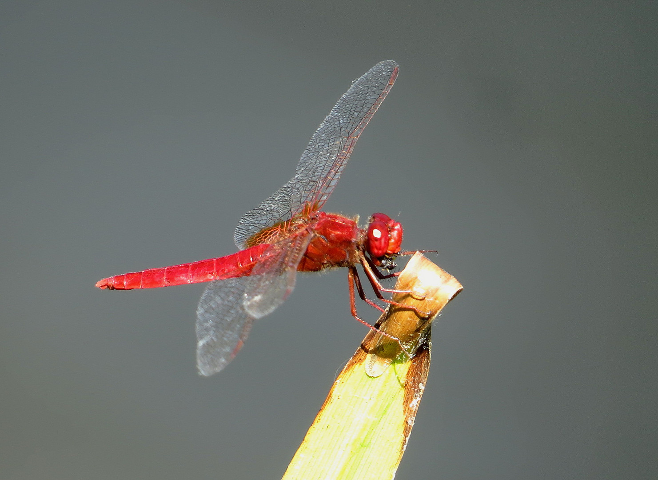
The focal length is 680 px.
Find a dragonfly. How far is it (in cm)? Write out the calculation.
Location: (288, 236)
Opposite edges: (199, 370), (396, 65)
Size in the image = √((396 − 199)² + (370 − 65)²) = 363 px
Actual size ≈ 4.0 cm
Distance from the camera = focal length × actual size / size in the image = 680 × 4.0 / 363 = 7.5 cm
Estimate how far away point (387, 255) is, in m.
0.072
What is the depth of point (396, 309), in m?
0.059
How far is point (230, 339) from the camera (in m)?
0.067
